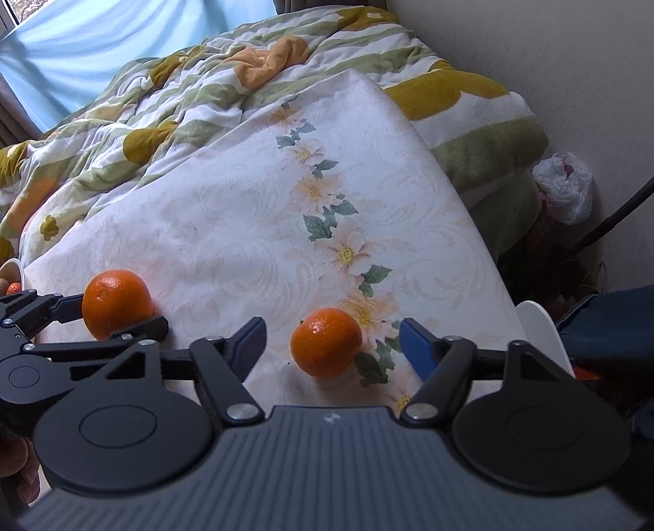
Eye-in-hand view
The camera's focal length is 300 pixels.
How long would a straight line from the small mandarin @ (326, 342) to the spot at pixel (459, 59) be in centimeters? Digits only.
92.2

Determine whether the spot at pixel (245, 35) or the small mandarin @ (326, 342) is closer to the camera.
small mandarin @ (326, 342)

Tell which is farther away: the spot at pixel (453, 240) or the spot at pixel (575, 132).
spot at pixel (575, 132)

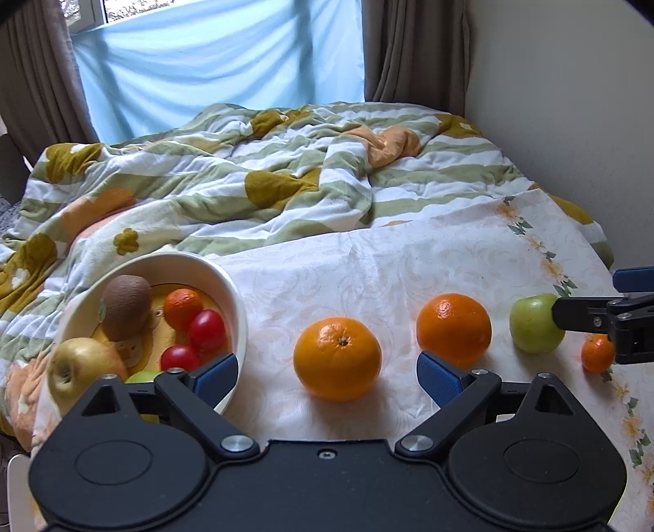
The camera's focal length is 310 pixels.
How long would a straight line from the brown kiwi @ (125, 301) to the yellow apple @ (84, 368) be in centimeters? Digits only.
7.4

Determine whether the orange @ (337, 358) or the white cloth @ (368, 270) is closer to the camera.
orange

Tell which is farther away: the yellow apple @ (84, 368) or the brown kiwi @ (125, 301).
brown kiwi

